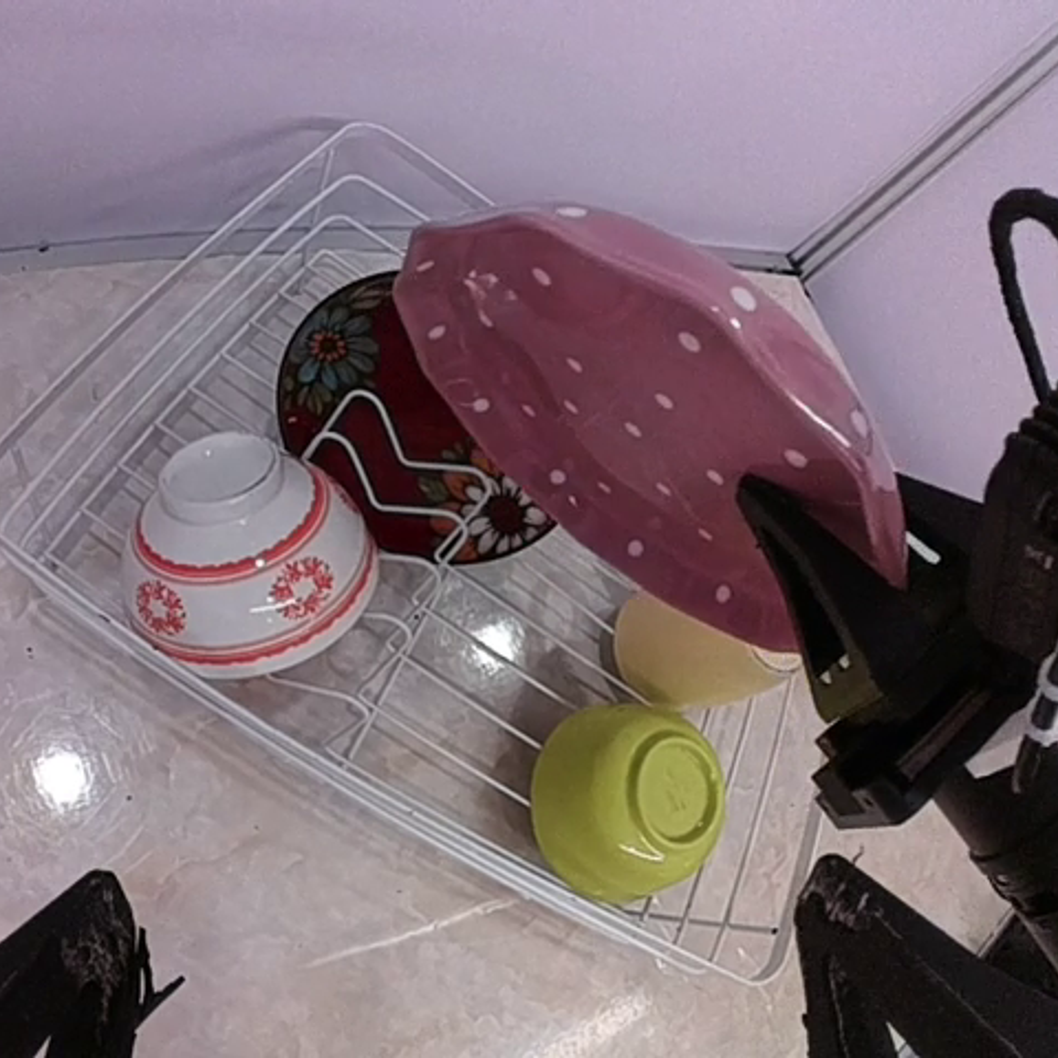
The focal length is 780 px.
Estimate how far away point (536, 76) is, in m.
0.443
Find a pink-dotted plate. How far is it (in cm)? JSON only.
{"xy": [616, 364], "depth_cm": 21.7}
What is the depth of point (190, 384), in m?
0.420
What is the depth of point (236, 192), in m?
0.458
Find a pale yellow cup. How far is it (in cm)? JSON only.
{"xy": [675, 660], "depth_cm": 40.4}
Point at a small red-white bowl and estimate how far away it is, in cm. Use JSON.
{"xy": [247, 571], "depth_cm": 27.6}
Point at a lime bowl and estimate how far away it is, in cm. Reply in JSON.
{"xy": [624, 783], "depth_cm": 35.6}
